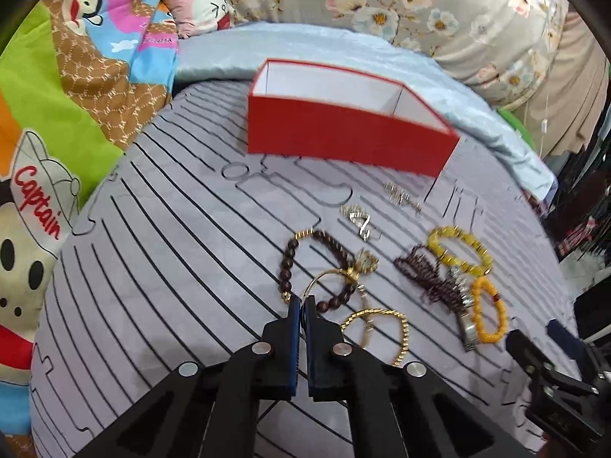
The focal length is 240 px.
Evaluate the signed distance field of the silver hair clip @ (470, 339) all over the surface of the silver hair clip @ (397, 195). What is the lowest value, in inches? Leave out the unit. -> 2.7
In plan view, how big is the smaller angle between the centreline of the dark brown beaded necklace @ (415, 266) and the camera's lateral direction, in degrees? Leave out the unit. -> 48
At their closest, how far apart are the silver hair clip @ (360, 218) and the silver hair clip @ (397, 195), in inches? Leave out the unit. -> 1.6
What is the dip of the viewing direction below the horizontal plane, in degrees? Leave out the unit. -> 52
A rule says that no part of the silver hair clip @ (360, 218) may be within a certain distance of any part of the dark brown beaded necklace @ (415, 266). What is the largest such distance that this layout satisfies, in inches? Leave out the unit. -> 0.9
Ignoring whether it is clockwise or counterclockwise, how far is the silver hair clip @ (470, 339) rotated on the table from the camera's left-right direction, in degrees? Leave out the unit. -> 82
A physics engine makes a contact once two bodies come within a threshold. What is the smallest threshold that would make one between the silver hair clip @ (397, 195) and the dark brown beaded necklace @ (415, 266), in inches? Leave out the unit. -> 2.2
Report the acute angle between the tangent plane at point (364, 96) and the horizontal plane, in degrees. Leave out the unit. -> 85
